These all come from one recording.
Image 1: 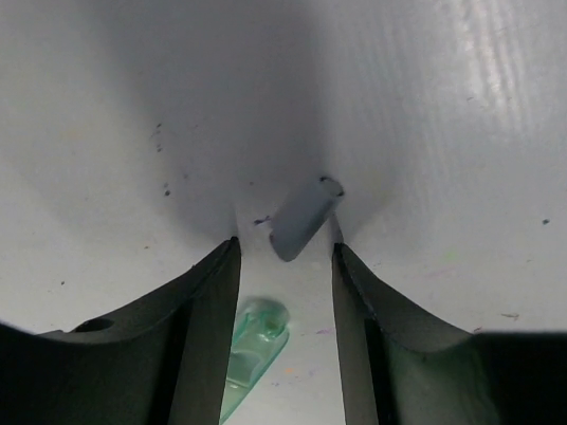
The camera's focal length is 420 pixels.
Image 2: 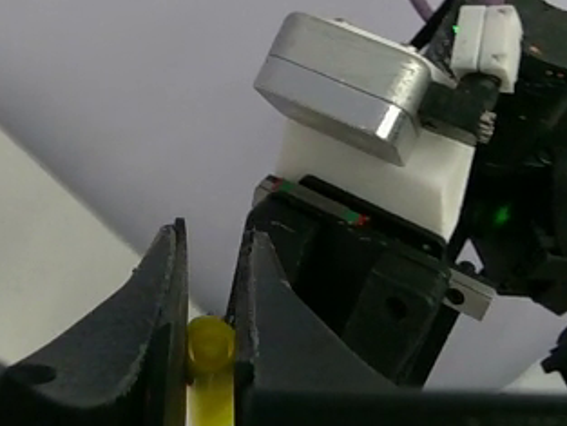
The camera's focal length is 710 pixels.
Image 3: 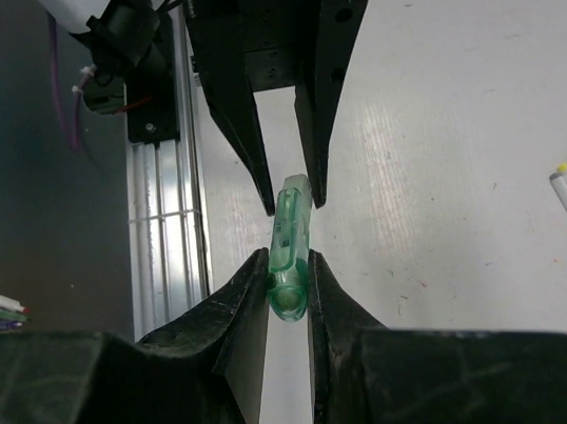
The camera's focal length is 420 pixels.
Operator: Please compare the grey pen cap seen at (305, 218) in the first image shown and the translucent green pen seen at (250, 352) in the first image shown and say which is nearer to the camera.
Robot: the grey pen cap
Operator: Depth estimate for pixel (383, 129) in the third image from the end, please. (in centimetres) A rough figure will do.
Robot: 12 centimetres
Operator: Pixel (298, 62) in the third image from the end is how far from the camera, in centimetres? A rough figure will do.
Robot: 11 centimetres
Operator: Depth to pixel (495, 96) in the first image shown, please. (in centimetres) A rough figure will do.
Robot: 11 centimetres
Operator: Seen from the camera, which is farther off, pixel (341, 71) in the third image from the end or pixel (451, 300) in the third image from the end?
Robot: pixel (451, 300) in the third image from the end
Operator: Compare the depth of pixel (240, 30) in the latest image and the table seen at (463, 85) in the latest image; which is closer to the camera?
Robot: pixel (240, 30) in the latest image
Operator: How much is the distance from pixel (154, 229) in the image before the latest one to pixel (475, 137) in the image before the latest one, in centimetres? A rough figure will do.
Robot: 71 centimetres
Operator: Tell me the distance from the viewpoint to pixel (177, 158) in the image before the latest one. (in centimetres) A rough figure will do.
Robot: 82 centimetres
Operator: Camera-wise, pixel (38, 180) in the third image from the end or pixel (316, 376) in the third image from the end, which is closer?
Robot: pixel (38, 180) in the third image from the end
